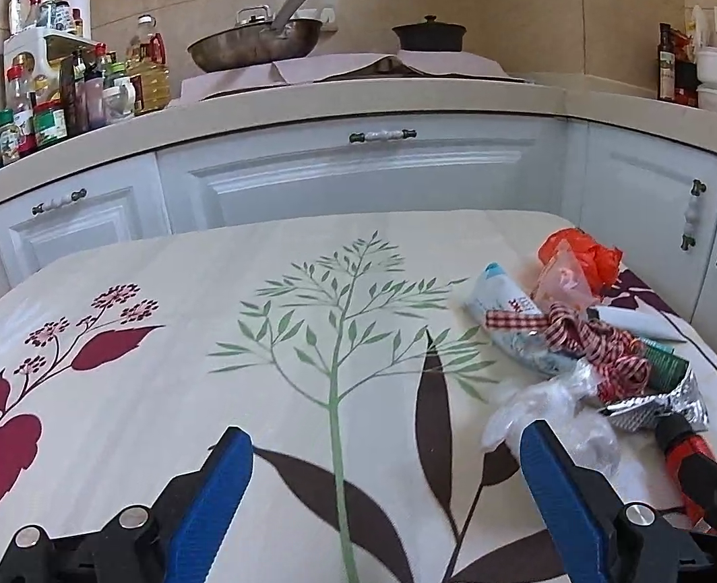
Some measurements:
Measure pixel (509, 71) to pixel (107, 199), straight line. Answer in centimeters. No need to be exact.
113 centimeters
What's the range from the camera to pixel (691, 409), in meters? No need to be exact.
0.16 meters
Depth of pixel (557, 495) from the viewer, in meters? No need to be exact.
0.08 meters
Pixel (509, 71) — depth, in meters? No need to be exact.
1.08 meters
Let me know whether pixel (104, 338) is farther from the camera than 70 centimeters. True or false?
false
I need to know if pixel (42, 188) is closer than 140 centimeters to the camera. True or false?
true
